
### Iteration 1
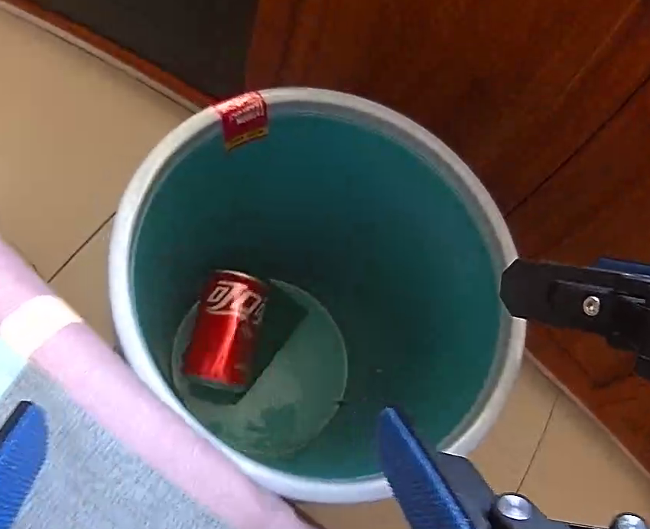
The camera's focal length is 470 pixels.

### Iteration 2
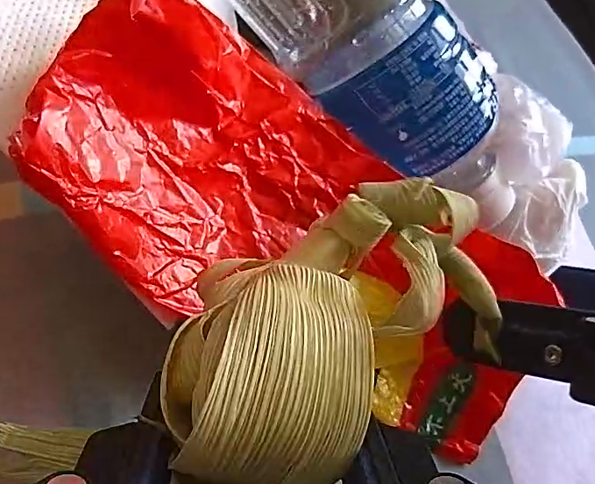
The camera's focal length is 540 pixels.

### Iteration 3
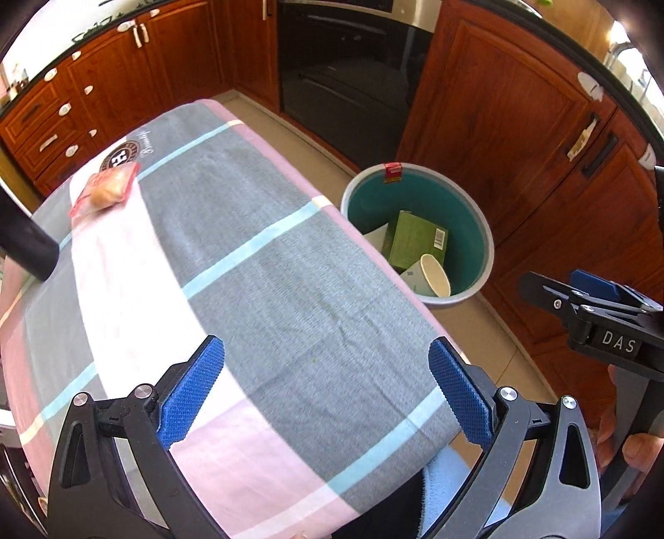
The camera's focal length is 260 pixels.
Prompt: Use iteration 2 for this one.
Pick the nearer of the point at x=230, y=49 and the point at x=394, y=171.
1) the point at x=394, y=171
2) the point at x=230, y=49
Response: 2

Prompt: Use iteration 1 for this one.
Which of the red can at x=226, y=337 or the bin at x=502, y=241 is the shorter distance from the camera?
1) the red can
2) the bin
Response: 2

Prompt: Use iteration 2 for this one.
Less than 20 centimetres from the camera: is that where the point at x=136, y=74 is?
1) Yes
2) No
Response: 1

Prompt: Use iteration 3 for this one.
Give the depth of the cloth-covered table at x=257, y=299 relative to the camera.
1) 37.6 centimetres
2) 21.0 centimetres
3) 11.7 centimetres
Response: 2

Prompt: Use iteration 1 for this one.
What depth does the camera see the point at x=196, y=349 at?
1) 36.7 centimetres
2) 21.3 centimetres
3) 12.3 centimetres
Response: 1

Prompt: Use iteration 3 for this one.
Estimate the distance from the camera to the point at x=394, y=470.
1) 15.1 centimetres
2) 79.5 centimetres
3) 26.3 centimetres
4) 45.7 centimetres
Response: 1

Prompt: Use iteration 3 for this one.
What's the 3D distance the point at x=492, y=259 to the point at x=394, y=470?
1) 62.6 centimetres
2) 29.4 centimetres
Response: 2

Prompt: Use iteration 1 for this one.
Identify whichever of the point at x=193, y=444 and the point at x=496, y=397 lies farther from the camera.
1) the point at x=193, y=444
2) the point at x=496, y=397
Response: 2

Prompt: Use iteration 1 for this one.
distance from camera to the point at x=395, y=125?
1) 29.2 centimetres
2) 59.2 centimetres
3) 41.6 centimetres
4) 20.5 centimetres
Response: 1

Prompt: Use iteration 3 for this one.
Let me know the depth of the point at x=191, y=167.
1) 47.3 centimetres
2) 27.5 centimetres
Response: 2

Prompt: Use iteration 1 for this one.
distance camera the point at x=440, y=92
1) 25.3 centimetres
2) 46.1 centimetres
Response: 2

